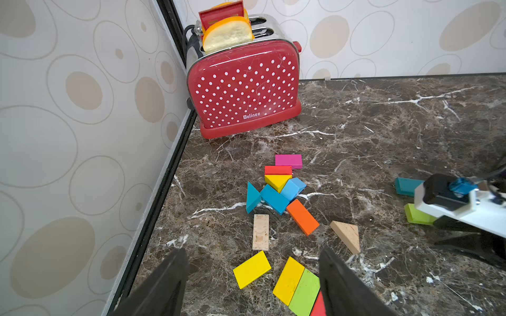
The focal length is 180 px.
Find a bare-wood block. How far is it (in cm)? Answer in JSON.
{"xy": [346, 231], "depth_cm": 29.8}
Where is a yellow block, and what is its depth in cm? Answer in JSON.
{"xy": [255, 266], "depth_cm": 30.2}
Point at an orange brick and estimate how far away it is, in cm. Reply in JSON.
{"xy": [304, 220], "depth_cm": 33.0}
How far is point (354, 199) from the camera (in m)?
0.353
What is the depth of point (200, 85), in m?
0.364
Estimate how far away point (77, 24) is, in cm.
29.4
